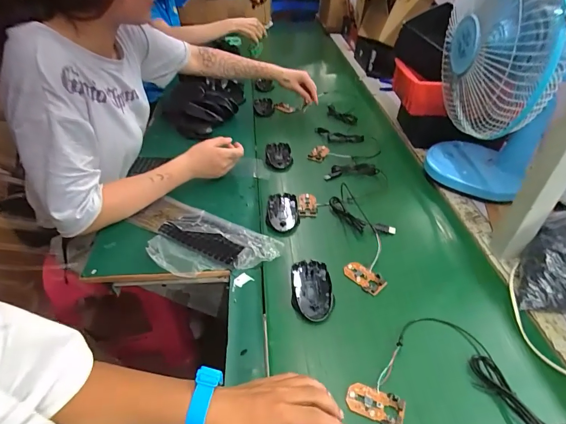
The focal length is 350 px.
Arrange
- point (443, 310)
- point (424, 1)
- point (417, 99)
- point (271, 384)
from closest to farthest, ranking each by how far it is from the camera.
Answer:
point (271, 384) < point (443, 310) < point (417, 99) < point (424, 1)

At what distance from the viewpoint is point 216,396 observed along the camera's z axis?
1.260ft

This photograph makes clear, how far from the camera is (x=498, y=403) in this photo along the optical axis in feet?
1.472

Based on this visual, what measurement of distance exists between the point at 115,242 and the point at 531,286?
70.6 centimetres

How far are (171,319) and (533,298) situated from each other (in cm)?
107.2

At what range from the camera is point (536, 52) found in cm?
52.5

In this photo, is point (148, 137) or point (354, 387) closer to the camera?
point (354, 387)

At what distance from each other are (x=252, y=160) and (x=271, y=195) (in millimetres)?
173

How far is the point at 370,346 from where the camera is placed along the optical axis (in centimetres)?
60.9

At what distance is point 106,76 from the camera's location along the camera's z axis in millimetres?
664

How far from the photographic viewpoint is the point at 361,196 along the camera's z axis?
0.747 metres

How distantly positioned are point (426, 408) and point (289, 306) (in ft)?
0.861

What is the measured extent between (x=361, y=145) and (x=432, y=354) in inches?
23.73

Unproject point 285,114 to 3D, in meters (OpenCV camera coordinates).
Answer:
(0.007, -0.310, 1.124)

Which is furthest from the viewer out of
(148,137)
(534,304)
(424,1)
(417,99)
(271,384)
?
(424,1)

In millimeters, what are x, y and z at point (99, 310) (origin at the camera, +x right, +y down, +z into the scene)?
(-532, 286, 1025)

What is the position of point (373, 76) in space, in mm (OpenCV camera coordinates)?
(362, -540, 1401)

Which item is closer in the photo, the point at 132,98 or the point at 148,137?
the point at 132,98

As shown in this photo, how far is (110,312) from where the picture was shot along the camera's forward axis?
103.7 cm

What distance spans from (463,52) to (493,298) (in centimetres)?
44.8

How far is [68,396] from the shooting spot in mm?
354

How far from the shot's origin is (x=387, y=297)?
636mm

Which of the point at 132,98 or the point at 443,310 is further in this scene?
the point at 132,98
